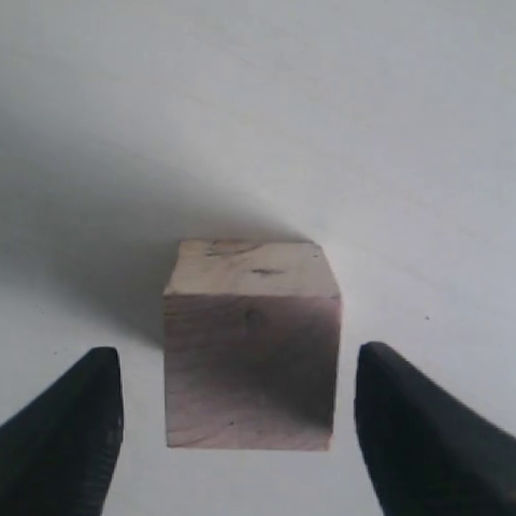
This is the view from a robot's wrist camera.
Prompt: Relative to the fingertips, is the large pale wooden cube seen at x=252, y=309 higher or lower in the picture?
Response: higher

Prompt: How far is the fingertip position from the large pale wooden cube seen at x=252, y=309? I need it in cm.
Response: 2.0 cm

